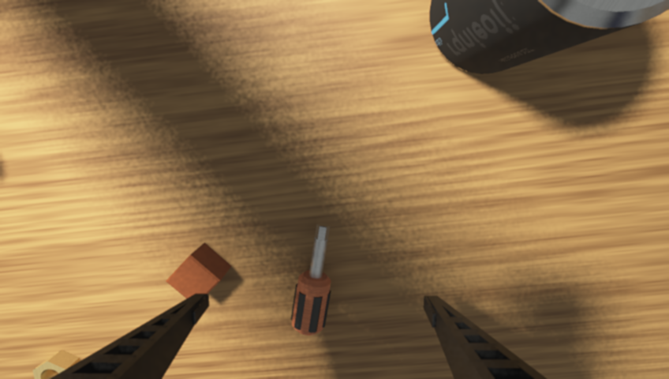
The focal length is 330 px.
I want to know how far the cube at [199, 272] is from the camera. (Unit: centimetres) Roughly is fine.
22 centimetres
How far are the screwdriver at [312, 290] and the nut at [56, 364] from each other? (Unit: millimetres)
207 millimetres
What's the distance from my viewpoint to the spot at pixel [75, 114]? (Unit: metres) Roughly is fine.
0.23 metres
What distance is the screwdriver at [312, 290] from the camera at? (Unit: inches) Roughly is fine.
9 inches
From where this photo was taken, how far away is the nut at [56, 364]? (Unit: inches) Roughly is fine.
10 inches
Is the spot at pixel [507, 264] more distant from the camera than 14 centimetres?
Yes
